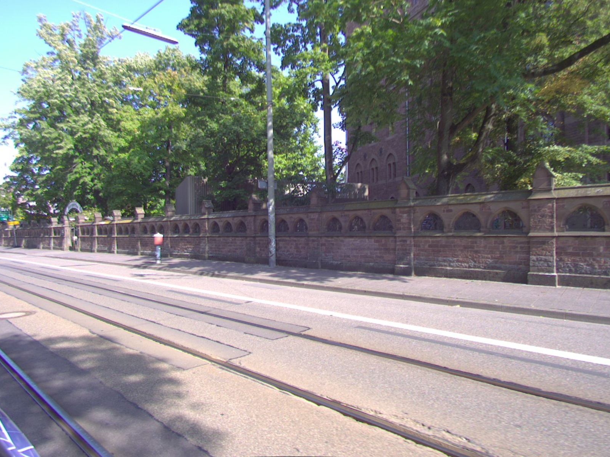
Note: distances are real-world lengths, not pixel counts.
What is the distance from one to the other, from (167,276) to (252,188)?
10.9m

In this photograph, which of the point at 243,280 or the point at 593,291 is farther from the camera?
the point at 243,280

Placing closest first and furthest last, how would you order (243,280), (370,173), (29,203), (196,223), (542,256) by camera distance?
(542,256) → (243,280) → (196,223) → (370,173) → (29,203)

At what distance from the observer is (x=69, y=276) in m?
13.5

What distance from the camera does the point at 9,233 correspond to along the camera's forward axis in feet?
151

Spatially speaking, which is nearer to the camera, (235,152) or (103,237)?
(235,152)

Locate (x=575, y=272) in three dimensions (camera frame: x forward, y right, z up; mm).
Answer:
(8658, 6042, -953)

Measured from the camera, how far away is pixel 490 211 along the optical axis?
986cm

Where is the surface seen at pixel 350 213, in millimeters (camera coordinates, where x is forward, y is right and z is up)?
(12658, 1528, 483)

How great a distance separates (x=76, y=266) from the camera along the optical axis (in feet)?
61.2

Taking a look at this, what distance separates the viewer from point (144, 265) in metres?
17.7

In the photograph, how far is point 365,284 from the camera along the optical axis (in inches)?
391

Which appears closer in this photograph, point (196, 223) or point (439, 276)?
point (439, 276)

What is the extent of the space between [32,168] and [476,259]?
47.7 metres

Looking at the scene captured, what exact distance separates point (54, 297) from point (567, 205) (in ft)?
39.2

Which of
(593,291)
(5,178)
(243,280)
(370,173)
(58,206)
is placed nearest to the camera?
(593,291)

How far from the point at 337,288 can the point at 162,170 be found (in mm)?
32655

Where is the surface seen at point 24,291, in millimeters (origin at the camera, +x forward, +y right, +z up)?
(10013, -7510, -1630)

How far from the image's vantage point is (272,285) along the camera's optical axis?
36.9 ft

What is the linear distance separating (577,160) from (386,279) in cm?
1059

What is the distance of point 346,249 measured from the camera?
1278cm

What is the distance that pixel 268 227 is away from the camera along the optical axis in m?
14.8

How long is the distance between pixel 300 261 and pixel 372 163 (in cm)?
2661
